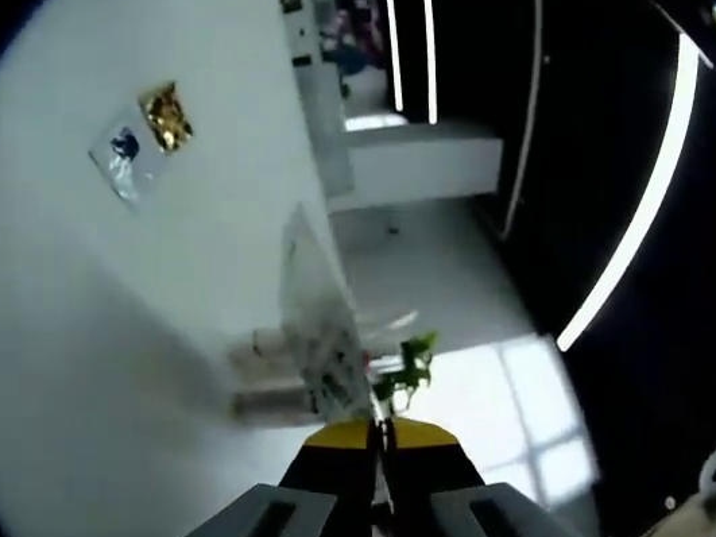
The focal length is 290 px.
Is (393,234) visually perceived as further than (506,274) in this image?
Yes

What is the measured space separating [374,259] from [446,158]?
1329mm

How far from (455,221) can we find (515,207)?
0.848 metres

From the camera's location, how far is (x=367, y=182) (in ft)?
9.098

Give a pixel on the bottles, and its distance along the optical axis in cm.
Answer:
(266,362), 25.1 cm

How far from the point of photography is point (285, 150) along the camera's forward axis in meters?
0.609

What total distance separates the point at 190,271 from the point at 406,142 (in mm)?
2656

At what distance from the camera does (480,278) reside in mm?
2857

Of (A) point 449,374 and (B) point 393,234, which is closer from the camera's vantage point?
(A) point 449,374

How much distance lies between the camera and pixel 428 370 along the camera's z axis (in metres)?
1.096

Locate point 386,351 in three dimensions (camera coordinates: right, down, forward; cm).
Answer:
(2.9, 8.4, 28.3)

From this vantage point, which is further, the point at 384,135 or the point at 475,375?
the point at 384,135

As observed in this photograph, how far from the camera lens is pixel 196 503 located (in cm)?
12.3

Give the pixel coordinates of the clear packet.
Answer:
[322,317]

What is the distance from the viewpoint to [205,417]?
0.586 ft

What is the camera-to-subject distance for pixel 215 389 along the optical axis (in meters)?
0.205

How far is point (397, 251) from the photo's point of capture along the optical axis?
10.390ft

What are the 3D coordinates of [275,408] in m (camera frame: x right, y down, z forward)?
(-0.073, 0.119, 0.219)

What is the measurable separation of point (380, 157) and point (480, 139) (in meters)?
1.032
